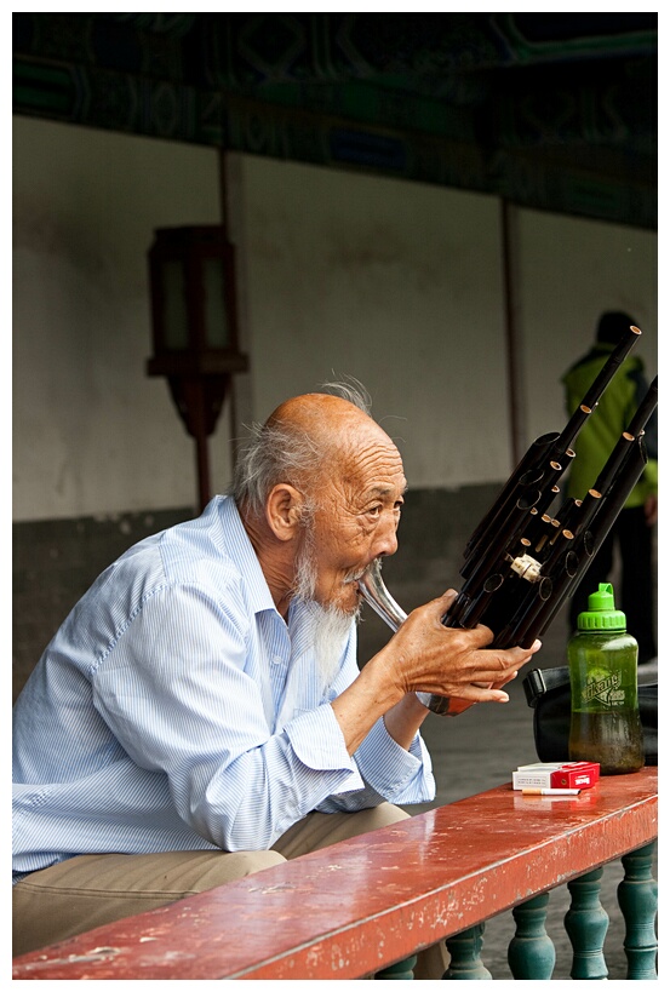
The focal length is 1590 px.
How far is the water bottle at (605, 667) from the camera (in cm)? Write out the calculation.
Edges: (605, 583), (605, 774)
True span ≈ 31.1 cm
Apparent span = 774 − 583 = 191 px
Depth = focal length × true span / apparent span = 1590 × 31.1 / 191 = 258.9 cm
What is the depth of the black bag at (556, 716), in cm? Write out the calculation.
Edges: (527, 704), (657, 704)
True span ≈ 22.3 cm
Apparent span = 657 − 527 = 130 px
Depth = focal length × true span / apparent span = 1590 × 22.3 / 130 = 272.7 cm
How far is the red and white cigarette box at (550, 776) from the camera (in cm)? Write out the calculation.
Edges: (512, 776), (599, 776)
True span ≈ 13.6 cm
Apparent span = 599 − 512 = 87 px
Depth = focal length × true span / apparent span = 1590 × 13.6 / 87 = 248.6 cm
